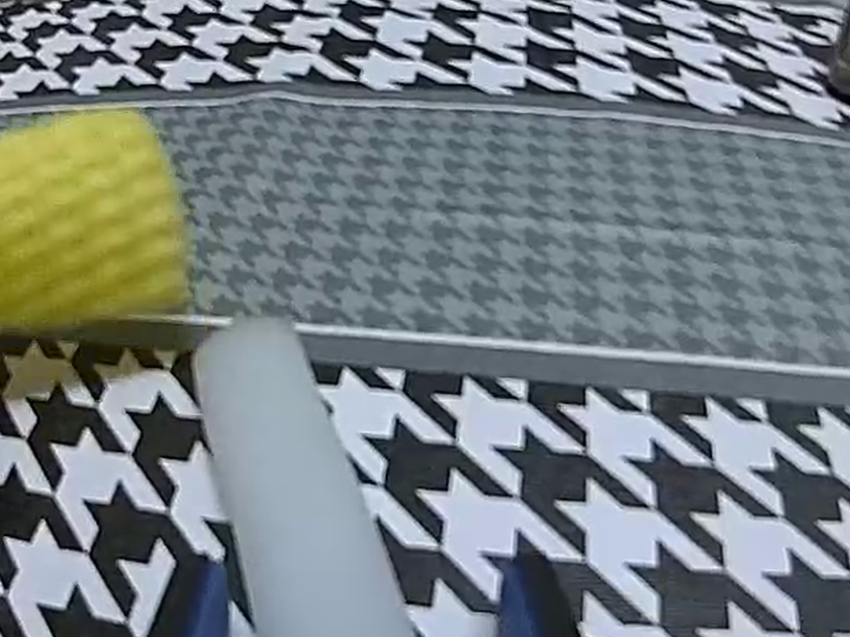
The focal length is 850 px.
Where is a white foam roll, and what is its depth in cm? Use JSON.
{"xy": [334, 594], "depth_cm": 12.0}
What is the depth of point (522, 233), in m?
0.200
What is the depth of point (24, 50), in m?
0.323
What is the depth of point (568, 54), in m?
0.274
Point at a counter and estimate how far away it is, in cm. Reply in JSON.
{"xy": [637, 250], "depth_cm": 19.3}
